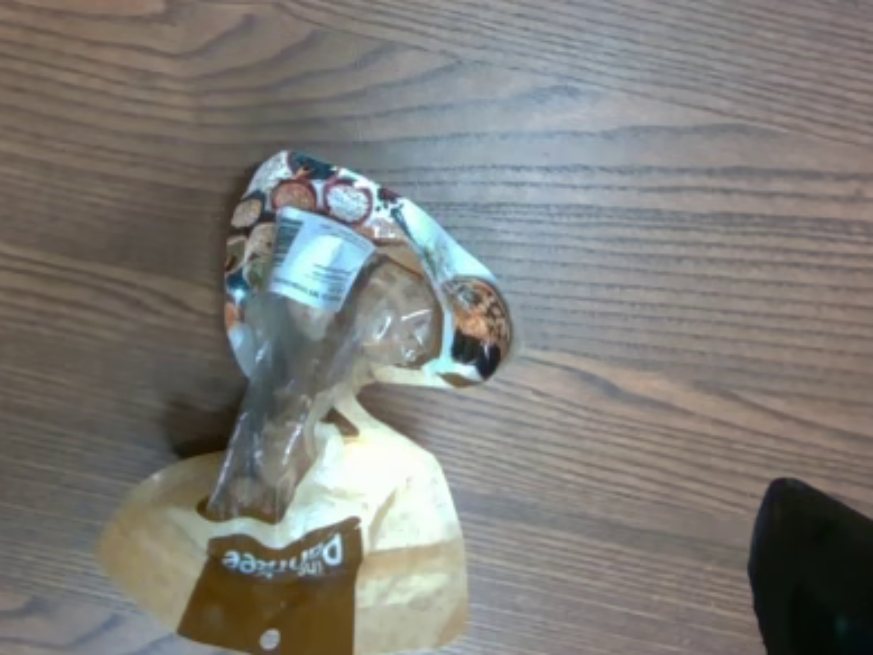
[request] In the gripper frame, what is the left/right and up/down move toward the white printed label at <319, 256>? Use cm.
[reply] Left by 1.4 cm / down by 5.3 cm
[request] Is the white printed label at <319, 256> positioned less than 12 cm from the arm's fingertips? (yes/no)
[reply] No
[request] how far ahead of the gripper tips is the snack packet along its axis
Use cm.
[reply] 14.1 cm
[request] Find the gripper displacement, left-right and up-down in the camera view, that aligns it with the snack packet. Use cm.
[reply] Left by 2.8 cm / down by 15.6 cm
